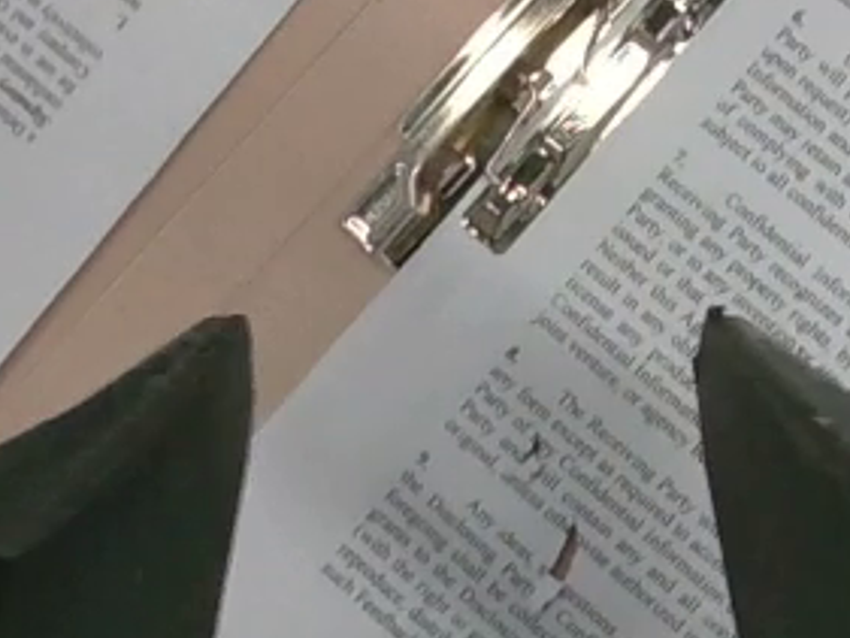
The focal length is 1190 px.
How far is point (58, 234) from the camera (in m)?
0.234
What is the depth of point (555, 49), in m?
0.226
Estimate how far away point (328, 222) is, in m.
0.227
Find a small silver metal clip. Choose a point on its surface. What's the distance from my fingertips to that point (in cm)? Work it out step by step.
Where the fingertips would meet: pixel (470, 338), depth ≈ 14.9 cm
Small silver metal clip: pixel (588, 37), depth ≈ 22.6 cm
Ahead = object depth - fingertip depth = 22.6 - 14.9 = 7.7 cm
Right of the fingertips ≈ 2.2 cm
Down from the fingertips ≈ -4.8 cm
Straight-line distance = sqrt(ahead^2 + right^2 + down^2) = sqrt(7.7^2 + 2.2^2 + (-4.8)^2) = 9.3 cm
